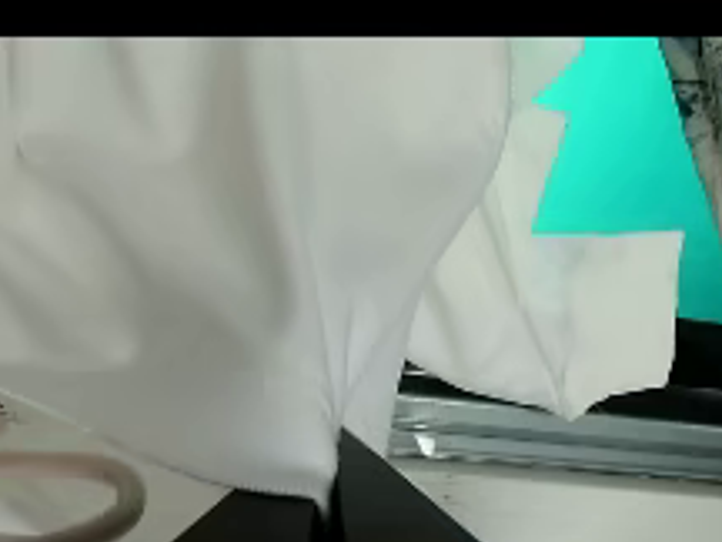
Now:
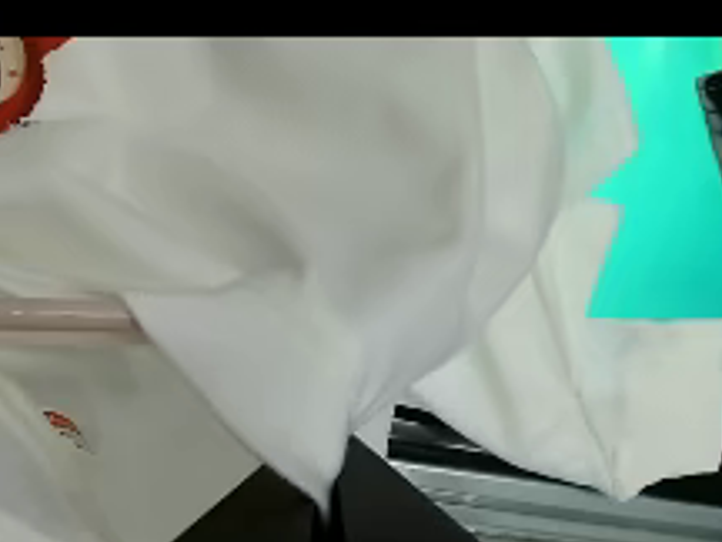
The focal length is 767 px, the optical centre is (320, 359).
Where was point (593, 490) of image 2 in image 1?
[540, 409]
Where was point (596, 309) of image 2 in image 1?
[542, 225]
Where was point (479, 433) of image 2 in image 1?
[425, 359]
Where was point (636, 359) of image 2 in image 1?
[584, 276]
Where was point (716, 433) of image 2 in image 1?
[666, 347]
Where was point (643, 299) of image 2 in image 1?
[590, 212]
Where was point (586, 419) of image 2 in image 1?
[533, 340]
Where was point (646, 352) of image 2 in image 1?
[594, 268]
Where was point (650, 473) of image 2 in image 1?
[597, 390]
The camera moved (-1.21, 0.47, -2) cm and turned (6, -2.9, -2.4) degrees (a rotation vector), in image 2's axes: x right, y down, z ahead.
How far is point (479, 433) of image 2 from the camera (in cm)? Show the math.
Match in image 1: (425, 359)
Lens distortion: small
Corrected for the turn = (425, 359) rotated by (-6, 2.9, 2.4) degrees = (464, 445)
Shift in x = 464 − 479 = -15 px
Pixels from centre = 464 − 320 = 144 px
Depth = (focal length × move right − pixels from centre × move ahead) / shift = (767 × (-1.21) − 144 × (-2)) / (-15) = (-928.07 − (-288)) / (-15) = -640.07 / (-15) = 42.7 cm
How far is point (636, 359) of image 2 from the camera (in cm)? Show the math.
Match in image 1: (584, 276)
Lens distortion: small
Corrected for the turn = (584, 276) rotated by (-6, 2.9, 2.4) degrees = (628, 368)
Shift in y = 368 − 359 = 9 px, too small to triangulate
Estimated depth ≈ 42.3 cm
